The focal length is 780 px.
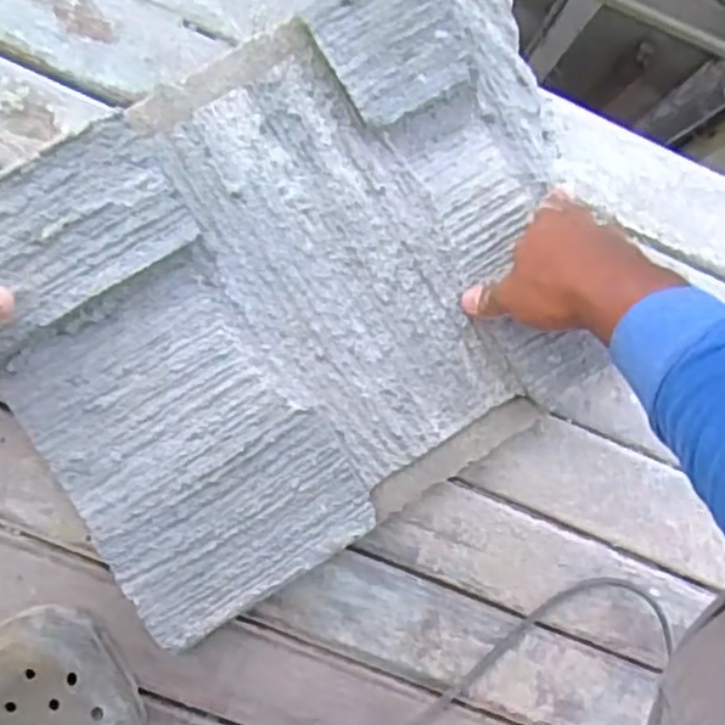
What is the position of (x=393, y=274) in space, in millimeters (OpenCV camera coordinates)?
(23, -65, 592)

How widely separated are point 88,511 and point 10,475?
71 mm

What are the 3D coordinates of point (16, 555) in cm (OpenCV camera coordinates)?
(-26.0, 14.5, 58.4)

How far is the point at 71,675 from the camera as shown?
530 millimetres

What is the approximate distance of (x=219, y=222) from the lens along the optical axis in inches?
22.88

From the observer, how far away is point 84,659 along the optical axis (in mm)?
536

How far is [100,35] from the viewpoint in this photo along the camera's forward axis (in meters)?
0.615

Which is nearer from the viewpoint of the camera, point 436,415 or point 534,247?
point 534,247

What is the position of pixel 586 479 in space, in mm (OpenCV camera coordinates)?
(183, 96, 633)

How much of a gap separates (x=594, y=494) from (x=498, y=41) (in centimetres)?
36.3

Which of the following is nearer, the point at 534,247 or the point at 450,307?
the point at 534,247

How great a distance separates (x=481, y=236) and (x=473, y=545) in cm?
24.3

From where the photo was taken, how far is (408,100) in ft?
1.905

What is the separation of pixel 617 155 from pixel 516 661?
422 millimetres

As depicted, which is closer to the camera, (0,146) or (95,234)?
(95,234)

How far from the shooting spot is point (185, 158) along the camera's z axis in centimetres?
58.1

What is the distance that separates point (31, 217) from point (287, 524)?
0.274 metres

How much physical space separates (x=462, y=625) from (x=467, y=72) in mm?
423

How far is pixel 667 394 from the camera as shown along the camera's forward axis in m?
0.384

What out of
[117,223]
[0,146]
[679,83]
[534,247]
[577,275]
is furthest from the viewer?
[679,83]

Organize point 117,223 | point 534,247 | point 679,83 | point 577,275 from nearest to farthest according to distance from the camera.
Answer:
point 577,275
point 534,247
point 117,223
point 679,83

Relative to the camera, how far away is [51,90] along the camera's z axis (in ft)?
1.985

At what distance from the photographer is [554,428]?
630 millimetres
